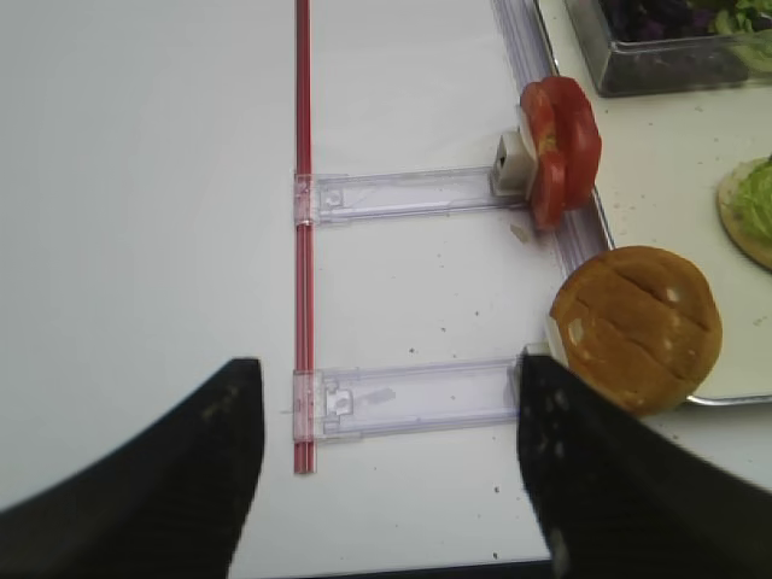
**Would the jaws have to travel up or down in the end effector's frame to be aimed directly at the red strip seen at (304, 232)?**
down

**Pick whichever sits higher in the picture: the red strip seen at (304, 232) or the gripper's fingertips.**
the red strip seen at (304, 232)

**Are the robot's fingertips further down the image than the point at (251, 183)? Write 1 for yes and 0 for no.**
1

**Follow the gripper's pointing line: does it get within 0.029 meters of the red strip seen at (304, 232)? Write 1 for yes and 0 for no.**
0

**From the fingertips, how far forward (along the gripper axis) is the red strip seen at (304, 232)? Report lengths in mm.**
255

